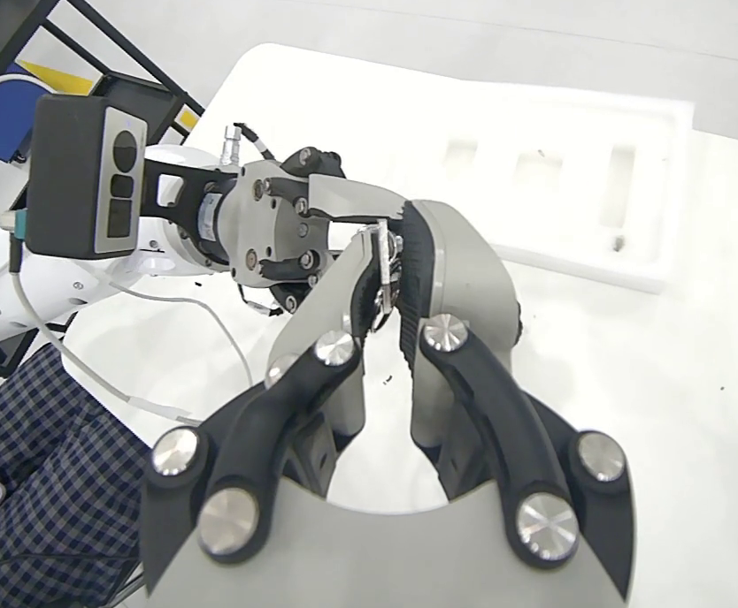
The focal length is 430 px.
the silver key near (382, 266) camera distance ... 11.5cm
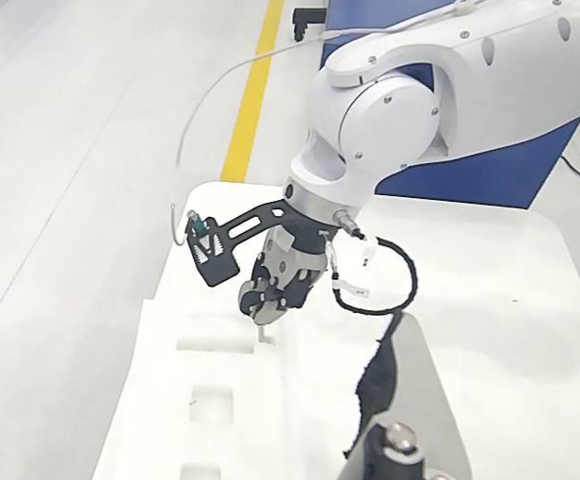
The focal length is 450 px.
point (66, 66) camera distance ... 243.7cm
